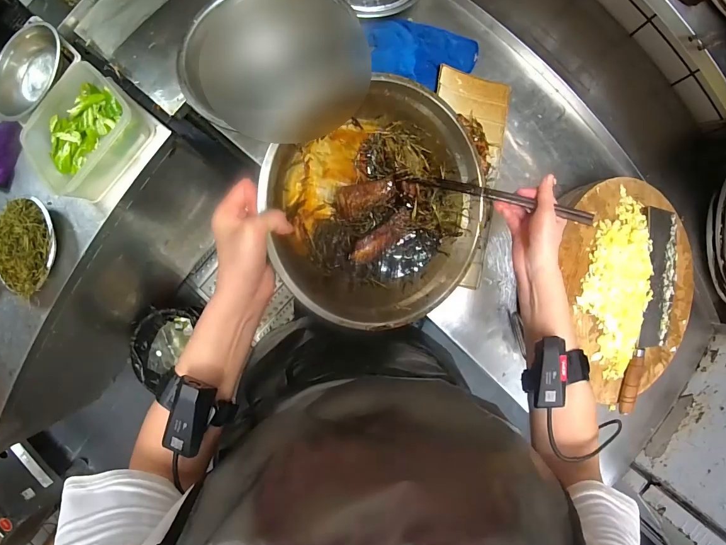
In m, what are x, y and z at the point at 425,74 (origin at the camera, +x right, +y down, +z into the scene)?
(0.109, -0.318, 0.566)

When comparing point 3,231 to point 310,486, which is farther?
point 3,231

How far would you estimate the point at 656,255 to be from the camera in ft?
1.662

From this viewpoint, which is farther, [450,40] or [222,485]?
[450,40]

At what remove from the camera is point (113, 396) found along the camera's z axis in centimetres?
133.1

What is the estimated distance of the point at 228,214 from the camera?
1.092 feet

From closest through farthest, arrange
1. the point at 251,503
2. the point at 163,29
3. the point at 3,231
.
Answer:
the point at 251,503 → the point at 3,231 → the point at 163,29

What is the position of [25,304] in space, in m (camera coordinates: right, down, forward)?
(-0.638, 0.070, 0.530)

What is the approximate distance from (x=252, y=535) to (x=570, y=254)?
51.5 cm

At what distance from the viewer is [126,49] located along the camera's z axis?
0.555 metres

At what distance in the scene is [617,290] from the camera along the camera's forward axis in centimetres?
48.7

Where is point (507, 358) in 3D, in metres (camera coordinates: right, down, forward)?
(0.255, 0.150, 0.635)

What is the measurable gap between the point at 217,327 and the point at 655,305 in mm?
639

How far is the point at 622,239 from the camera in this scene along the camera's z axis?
1.605 ft

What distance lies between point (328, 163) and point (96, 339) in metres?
1.003

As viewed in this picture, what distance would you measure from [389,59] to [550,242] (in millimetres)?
370

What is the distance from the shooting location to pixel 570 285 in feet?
1.666

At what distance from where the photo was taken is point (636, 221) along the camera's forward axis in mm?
497

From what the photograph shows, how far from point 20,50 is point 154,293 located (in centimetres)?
77.7

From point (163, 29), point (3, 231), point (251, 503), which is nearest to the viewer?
point (251, 503)

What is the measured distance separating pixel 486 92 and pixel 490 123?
5.5 centimetres

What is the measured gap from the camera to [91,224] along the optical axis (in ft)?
1.795
